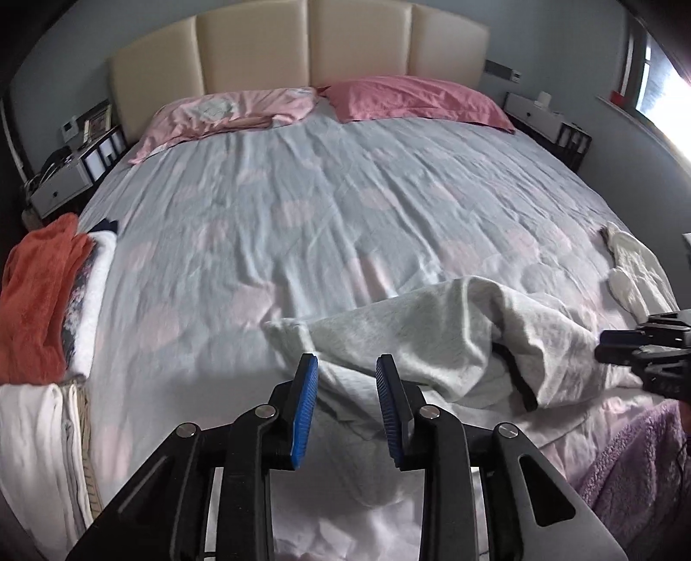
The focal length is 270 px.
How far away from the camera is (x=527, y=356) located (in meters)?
0.217

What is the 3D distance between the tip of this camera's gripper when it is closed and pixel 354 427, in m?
0.123

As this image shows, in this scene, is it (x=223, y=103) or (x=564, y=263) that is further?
(x=223, y=103)

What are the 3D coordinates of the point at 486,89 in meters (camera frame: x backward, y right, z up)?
(-1.079, 0.845, 1.218)

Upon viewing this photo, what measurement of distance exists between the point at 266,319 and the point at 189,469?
259mm

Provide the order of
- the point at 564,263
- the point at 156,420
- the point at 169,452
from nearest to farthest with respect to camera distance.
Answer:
the point at 169,452, the point at 156,420, the point at 564,263

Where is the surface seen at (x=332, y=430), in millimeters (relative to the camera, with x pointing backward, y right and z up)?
(-225, -13, -130)

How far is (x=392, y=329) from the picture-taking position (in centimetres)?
22.3

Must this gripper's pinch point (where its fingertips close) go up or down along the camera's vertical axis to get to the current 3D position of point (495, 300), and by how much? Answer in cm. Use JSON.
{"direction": "up", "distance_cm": 2.7}

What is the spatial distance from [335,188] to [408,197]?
0.134 meters

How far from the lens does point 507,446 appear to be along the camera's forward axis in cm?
5.5

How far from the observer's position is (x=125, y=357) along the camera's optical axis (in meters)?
0.258

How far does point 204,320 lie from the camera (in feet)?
0.977

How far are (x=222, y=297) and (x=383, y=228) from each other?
0.256 m

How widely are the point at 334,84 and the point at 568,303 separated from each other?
1089mm

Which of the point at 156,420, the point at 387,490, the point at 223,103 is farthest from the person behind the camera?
the point at 223,103

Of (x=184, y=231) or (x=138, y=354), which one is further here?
(x=184, y=231)

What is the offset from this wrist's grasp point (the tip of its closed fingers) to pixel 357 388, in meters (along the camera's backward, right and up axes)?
(-0.058, 0.009, -0.037)

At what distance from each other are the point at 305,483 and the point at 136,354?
0.870 feet

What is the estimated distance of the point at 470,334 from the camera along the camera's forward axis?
215mm

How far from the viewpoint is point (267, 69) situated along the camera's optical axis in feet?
2.607

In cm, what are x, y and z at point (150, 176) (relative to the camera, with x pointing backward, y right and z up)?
(-55.0, -55.8, 33.0)

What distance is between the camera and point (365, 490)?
188 millimetres

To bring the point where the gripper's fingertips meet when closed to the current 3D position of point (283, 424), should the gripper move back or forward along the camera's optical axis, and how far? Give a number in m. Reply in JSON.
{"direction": "back", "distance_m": 0.059}

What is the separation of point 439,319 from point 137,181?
82.9cm

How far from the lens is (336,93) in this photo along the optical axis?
799 mm

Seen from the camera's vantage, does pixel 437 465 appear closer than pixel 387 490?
Yes
